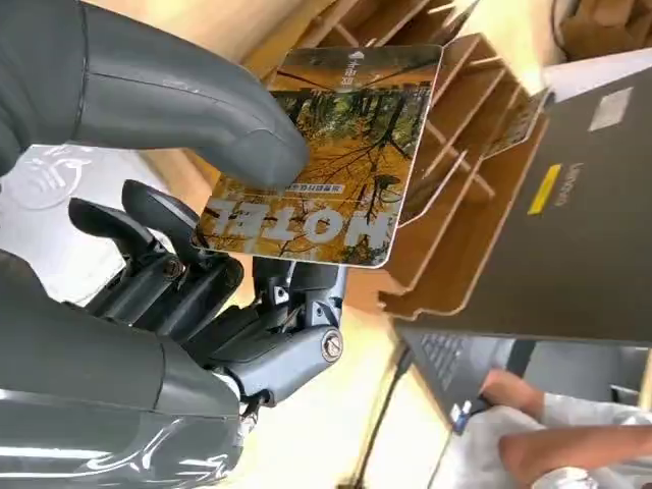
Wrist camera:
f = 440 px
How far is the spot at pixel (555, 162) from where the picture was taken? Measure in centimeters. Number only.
47.2
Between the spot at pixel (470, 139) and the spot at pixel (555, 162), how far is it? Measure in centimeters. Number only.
20.0
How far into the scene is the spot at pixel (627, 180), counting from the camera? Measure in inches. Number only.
15.1
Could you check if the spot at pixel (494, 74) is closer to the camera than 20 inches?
yes
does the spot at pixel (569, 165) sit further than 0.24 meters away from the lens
yes
